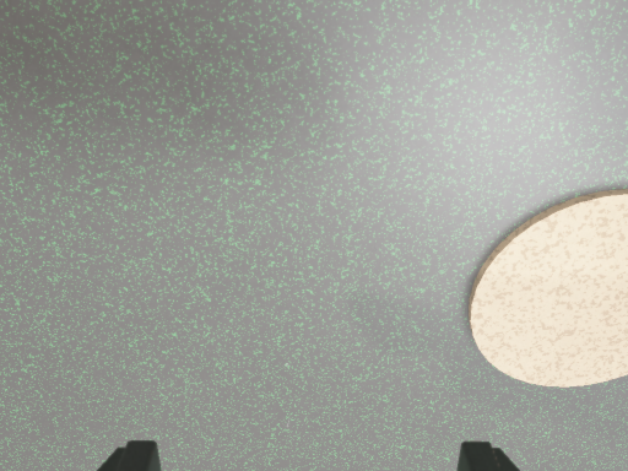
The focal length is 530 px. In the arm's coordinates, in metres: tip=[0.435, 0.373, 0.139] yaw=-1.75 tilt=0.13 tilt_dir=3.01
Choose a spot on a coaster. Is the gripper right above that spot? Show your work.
Coaster: at (558, 294)
Spot straight below the gripper: (308, 214)
Error right in the image ~ 0.103 m
Error up in the image ~ -0.036 m
Image right, in the arm's axes = (cos(yaw), sin(yaw)) = (cos(-1.75), sin(-1.75)) = (-0.178, -0.984)
Image up, in the arm's axes = (-sin(yaw), cos(yaw)) = (0.984, -0.178)
Move = error right * image right + error up * image up = 0.103 * (-0.178, -0.984) + (-0.036) * (0.984, -0.178) = (-0.054, -0.095) m
Target = tip + move = (0.435, 0.373) + (-0.054, -0.095) = (0.381, 0.278) m
Length of the move = sqrt((-0.054)**2 + (-0.095)**2) = 0.109 m
Lined up (within 0.02 m)? 0.109 >= 0.02, so no
